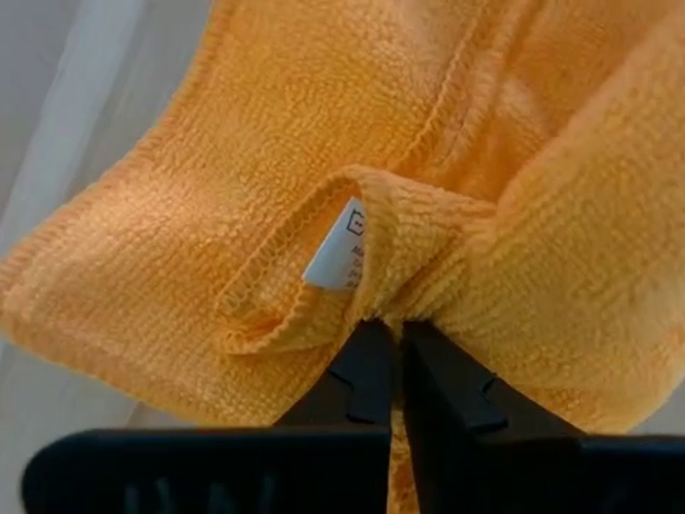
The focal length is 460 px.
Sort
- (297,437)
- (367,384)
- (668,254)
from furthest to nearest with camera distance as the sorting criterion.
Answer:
(668,254), (367,384), (297,437)

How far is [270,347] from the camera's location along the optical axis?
0.103 metres

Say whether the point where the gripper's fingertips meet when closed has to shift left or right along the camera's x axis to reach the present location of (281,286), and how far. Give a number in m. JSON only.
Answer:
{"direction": "left", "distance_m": 0.027}

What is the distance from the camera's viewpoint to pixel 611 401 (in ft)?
0.343

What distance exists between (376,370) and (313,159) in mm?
52

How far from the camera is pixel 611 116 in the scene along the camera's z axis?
9.2 centimetres

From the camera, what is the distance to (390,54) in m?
0.105

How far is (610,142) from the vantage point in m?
0.092

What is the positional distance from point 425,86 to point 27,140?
0.283 feet

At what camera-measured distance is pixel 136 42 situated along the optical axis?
0.098 m

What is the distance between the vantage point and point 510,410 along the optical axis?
63mm

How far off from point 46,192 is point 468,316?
9.4cm

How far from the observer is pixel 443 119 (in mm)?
105

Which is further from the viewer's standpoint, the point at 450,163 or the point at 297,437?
the point at 450,163

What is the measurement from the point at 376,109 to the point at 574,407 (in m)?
0.083

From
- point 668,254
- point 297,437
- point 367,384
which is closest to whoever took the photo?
point 297,437

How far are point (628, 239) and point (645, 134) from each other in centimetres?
2.1

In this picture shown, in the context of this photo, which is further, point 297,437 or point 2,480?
point 2,480

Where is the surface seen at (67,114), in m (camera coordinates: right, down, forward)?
(-0.057, -0.030, 0.097)

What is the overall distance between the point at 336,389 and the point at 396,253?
35mm

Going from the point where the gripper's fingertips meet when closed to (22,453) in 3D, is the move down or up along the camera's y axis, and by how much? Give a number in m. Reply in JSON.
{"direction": "down", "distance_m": 0.023}

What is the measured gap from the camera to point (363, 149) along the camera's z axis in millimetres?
106

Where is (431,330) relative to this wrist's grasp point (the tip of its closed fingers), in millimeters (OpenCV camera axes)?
(5, -5, -14)

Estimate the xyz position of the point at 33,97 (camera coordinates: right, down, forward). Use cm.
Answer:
(-6.4, -3.3, 9.7)

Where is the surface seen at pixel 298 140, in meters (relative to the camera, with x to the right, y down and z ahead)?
(-0.010, -0.026, 0.106)

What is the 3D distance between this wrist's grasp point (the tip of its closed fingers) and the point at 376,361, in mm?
31
